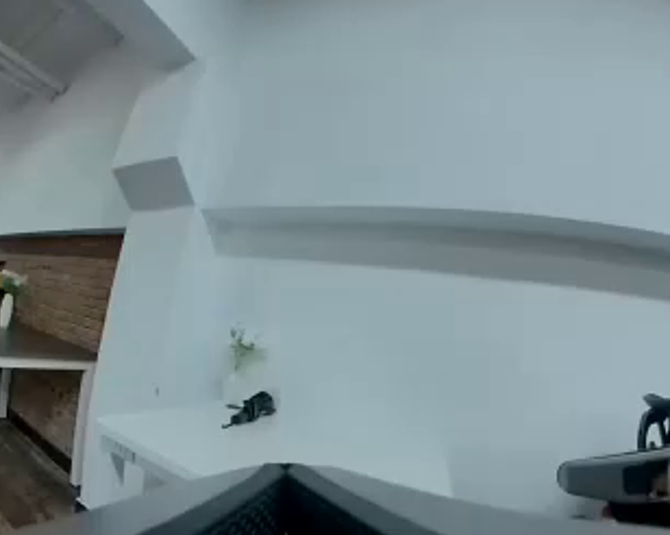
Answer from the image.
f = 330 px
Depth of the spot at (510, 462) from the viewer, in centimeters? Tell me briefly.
Estimated at 84.2cm.
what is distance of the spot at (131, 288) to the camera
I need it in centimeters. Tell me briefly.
It's about 119.1cm away.
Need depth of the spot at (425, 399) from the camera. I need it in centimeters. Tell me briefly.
Somewhere near 96.3cm.
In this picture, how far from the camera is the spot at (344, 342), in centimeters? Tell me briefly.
108.4cm, roughly.
